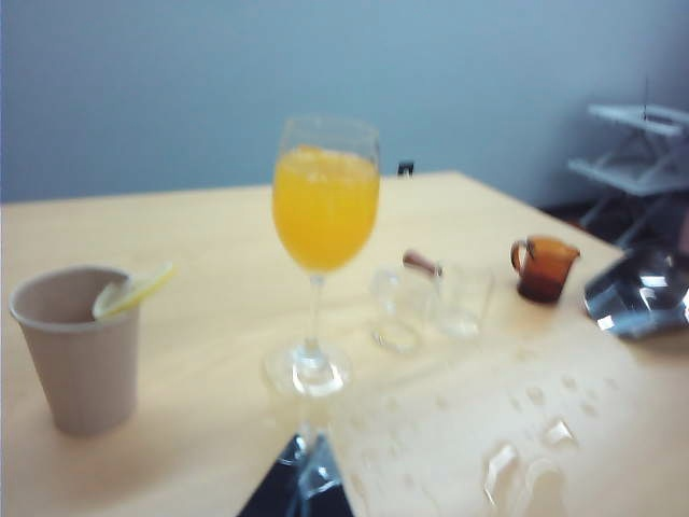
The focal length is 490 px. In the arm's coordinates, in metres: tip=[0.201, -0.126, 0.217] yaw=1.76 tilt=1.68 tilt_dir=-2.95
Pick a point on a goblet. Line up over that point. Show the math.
Goblet: at (320, 260)
Going straight down, the gripper lands: below the picture
Error right in the picture: about -0.012 m
Error up in the picture: about 0.242 m
Picture right, in the arm's axes = (cos(yaw), sin(yaw)) = (cos(1.76), sin(1.76)) = (-0.188, 0.982)
Picture up, in the arm's axes = (-sin(yaw), cos(yaw)) = (-0.982, -0.188)
Move = error right * picture right + error up * picture up = -0.012 * (-0.188, 0.982) + 0.242 * (-0.982, -0.188) = (-0.235, -0.057) m
New position = tip + move = (0.201, -0.126) + (-0.235, -0.057) = (-0.034, -0.183) m
Distance to move = sqrt((-0.235)^2 + (-0.057)^2) = 0.242 m
Already lined up (within 0.02 m)? 0.242 >= 0.02, so no
